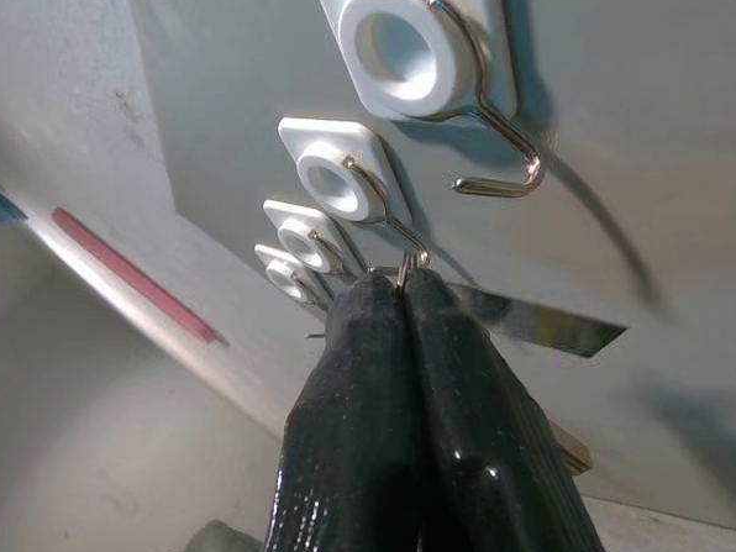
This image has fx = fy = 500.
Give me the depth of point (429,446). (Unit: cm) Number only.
6.1

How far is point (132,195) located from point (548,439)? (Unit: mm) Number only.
499

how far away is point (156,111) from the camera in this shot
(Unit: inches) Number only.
11.0

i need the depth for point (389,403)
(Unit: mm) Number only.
61

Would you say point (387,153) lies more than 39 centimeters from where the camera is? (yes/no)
No

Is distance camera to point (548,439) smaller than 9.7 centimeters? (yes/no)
Yes

